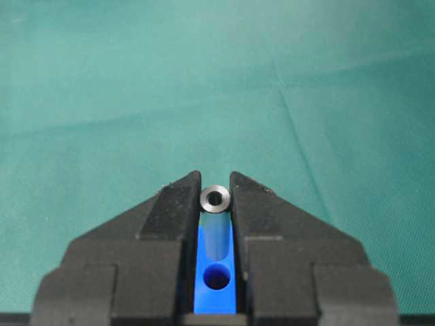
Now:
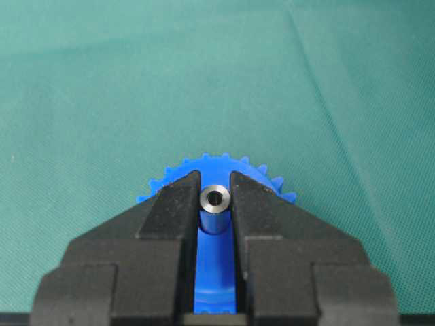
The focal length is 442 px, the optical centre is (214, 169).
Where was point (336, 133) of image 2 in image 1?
[320, 198]
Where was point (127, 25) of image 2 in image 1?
[143, 102]
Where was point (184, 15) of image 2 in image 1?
[191, 93]
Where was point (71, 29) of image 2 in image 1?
[95, 105]
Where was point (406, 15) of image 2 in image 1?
[381, 94]
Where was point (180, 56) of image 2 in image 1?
[188, 130]
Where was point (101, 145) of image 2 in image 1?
[121, 208]
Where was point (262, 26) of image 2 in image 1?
[258, 104]
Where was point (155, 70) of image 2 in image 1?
[167, 142]
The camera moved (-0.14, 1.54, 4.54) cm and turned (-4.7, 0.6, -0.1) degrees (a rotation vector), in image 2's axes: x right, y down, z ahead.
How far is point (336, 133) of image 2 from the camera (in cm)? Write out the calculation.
Match in image 1: (320, 198)
Lens distortion: small
With the camera's turn undone = (320, 198) rotated by (4.7, -0.6, 0.1) degrees = (315, 162)
Shift in y = 162 - 133 = 29 px
Pixels from centre = 162 - 169 = -7 px
Depth = (focal length · move down - pixels from centre · move ahead) / shift = (442 · 1.54 - (-7) · 4.54) / 29 = (680.68 - (-31.78)) / 29 = 712.46 / 29 = 24.6 cm
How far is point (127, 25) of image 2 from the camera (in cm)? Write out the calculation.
Match in image 1: (143, 102)
Lens distortion: small
With the camera's turn undone = (143, 102) rotated by (4.7, -0.6, 0.1) degrees = (137, 64)
Shift in y = 64 - 25 = 39 px
Pixels from centre = 64 - 169 = -105 px
Depth = (focal length · move down - pixels from centre · move ahead) / shift = (442 · 1.54 - (-105) · 4.54) / 39 = (680.68 - (-476.7)) / 39 = 1157.38 / 39 = 29.7 cm
